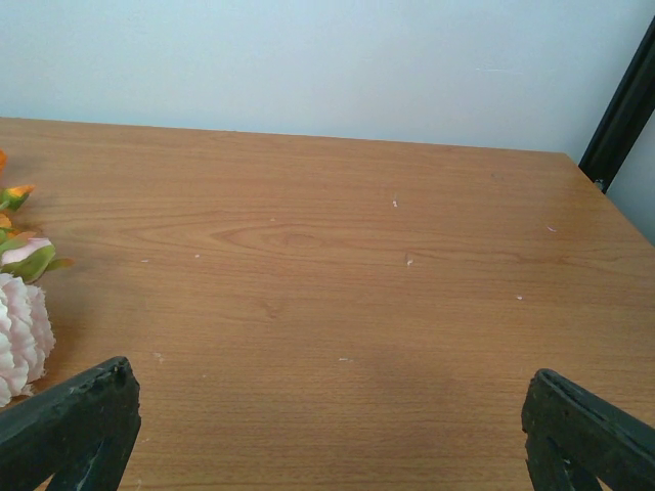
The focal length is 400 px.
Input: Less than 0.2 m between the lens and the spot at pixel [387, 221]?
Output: no
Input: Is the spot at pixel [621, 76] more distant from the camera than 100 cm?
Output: no
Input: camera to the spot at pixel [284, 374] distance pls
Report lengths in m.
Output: approx. 0.213 m
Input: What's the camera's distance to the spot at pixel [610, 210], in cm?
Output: approx. 36.4 cm
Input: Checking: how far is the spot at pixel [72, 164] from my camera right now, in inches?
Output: approx. 14.7 in
